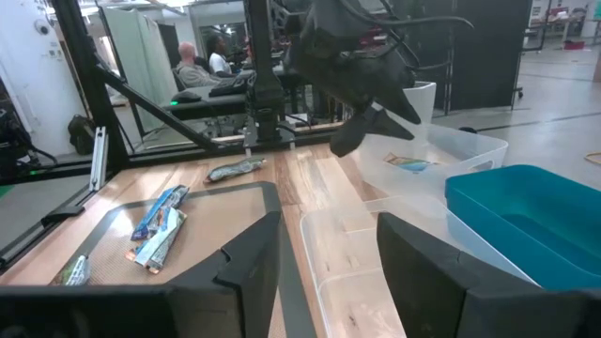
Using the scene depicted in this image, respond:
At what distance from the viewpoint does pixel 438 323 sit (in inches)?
2.68

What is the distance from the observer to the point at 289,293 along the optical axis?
0.319 m

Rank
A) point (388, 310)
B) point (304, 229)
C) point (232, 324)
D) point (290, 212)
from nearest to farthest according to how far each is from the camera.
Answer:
point (232, 324) → point (388, 310) → point (304, 229) → point (290, 212)

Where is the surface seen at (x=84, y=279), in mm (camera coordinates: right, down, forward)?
(-249, 124, 342)

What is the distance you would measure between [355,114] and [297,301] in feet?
0.824

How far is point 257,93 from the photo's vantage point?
67.8 cm

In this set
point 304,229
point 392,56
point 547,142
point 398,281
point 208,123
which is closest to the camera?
point 398,281

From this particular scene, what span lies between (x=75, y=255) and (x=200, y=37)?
3.567m

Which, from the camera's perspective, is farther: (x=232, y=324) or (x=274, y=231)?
(x=274, y=231)

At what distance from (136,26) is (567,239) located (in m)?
3.876

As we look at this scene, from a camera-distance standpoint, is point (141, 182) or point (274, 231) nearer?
point (274, 231)

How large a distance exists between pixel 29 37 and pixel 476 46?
456.7 cm

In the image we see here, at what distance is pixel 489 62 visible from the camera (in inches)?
125.93

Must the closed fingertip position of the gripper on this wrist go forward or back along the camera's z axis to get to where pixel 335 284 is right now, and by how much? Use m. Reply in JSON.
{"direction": "forward", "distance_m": 0.214}

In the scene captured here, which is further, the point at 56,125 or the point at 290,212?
the point at 56,125

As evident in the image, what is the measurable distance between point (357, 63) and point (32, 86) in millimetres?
3969

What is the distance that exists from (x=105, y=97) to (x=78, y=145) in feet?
11.542

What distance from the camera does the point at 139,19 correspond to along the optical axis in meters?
3.217

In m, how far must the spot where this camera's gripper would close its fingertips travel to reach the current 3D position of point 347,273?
0.250

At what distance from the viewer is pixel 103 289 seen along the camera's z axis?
0.116ft

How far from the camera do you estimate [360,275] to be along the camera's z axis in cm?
33.2

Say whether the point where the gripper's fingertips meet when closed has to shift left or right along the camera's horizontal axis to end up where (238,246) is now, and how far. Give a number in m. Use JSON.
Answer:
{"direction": "left", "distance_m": 0.027}

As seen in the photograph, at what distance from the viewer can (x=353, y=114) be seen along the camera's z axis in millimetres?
453

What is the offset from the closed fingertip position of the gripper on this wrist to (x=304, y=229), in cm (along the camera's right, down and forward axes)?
(-0.8, 6.4, 31.4)

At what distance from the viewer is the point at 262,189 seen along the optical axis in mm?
555

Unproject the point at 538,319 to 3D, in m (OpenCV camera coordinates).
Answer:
(0.033, 0.021, 0.043)

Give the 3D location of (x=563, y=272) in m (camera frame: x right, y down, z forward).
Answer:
(0.206, 0.081, 0.239)
